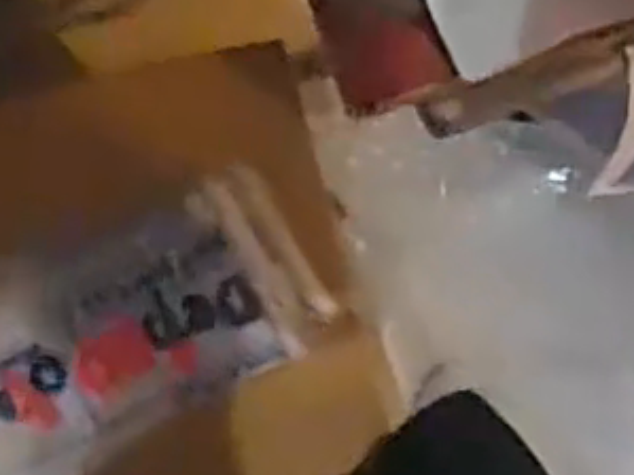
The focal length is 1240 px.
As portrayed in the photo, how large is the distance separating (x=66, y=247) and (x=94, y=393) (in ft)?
0.323

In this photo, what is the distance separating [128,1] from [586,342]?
566 millimetres

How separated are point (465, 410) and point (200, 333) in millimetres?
172

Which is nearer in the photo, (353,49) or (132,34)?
(353,49)

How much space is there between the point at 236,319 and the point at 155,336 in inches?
2.10

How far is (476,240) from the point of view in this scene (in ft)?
4.109

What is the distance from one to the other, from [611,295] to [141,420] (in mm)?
615

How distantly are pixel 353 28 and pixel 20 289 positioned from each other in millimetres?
337

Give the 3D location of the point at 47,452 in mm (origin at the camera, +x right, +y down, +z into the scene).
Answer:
(-172, 138, 788)

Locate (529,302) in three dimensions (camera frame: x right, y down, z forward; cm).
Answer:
(21.1, 6.4, 126.3)

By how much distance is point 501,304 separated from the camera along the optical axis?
126.2cm

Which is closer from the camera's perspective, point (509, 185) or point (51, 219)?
point (51, 219)

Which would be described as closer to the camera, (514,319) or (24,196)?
(24,196)

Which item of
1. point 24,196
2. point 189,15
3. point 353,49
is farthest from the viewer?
point 189,15

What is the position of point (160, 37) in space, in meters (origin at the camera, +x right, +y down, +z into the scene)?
(-0.156, -0.200, 1.218)

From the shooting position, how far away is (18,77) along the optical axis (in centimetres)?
120.1

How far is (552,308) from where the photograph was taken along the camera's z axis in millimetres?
1264

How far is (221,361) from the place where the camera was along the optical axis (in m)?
0.795

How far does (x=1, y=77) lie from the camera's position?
3.932 feet

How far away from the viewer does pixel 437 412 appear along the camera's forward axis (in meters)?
0.771

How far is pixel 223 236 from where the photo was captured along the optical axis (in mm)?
811

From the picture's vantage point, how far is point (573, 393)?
126.8cm

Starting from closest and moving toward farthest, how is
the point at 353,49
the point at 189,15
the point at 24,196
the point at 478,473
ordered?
the point at 353,49 < the point at 478,473 < the point at 24,196 < the point at 189,15
